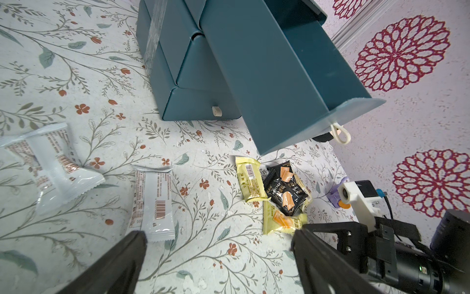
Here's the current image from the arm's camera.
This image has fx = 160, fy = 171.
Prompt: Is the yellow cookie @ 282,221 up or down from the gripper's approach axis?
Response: down

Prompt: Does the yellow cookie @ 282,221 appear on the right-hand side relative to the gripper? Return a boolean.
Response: true

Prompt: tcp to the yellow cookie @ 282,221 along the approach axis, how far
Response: ~13.3 cm

